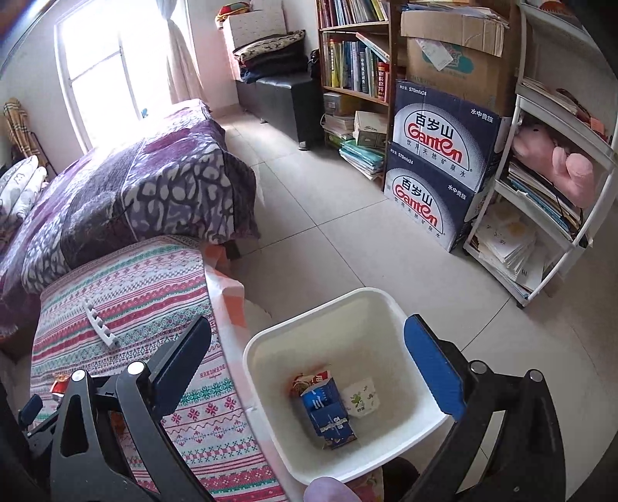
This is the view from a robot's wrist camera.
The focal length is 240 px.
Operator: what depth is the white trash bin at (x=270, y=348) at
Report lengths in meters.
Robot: around 0.314 m
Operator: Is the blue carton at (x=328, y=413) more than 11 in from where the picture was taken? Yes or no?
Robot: yes
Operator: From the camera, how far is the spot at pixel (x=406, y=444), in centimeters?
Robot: around 18.9 cm
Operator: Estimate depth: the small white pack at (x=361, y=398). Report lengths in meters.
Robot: around 0.422 m
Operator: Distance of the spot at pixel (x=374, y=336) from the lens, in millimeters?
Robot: around 389 mm
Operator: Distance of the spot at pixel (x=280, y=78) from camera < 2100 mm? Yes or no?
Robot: yes
